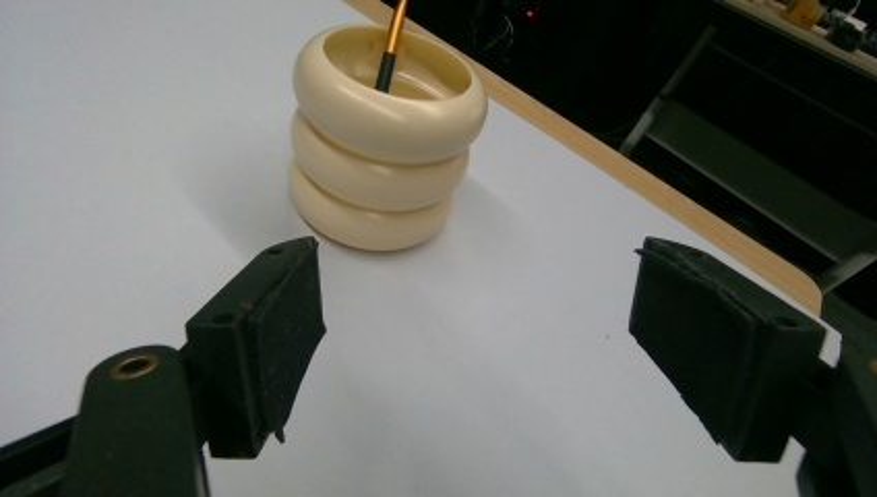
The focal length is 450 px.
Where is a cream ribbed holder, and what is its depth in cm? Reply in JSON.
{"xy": [381, 141], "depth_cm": 21.1}
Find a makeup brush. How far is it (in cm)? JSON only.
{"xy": [387, 61], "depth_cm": 25.7}
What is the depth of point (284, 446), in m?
0.187
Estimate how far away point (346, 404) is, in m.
0.206
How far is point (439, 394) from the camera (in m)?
0.221
